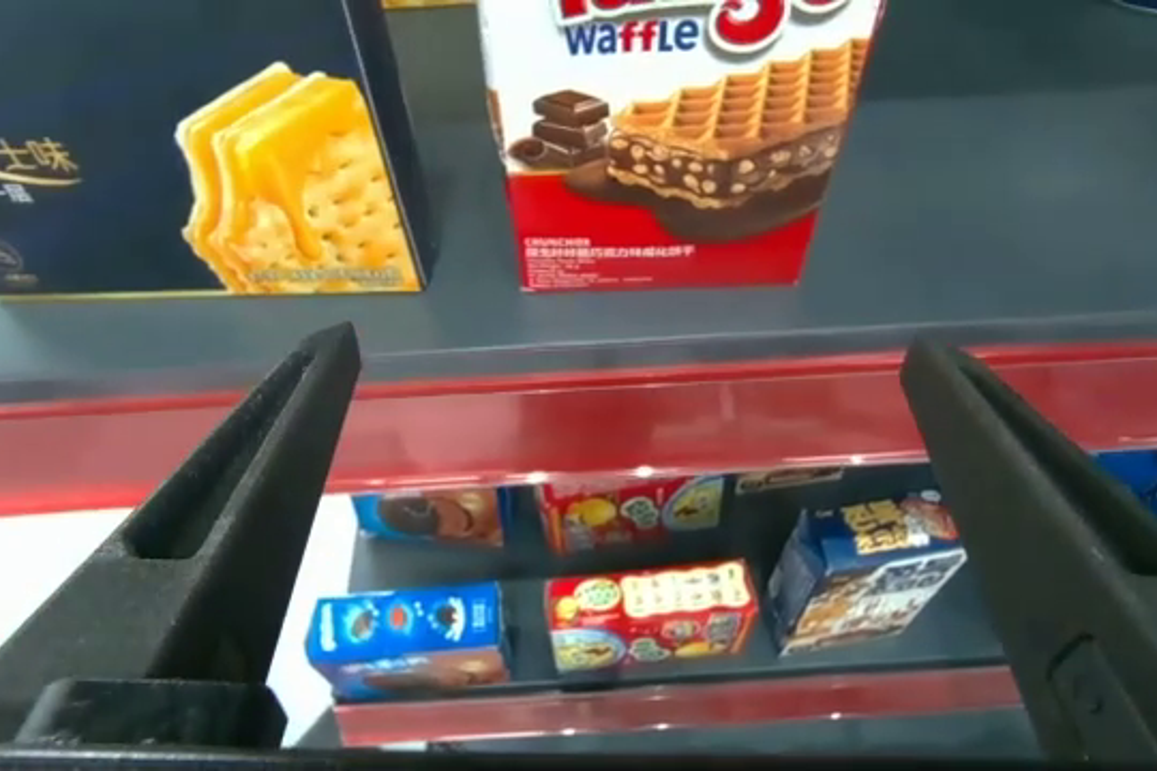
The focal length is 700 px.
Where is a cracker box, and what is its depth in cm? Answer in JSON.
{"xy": [643, 617], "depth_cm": 49.5}
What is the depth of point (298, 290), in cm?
24.8
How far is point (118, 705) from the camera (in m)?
0.061
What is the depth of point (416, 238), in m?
0.232
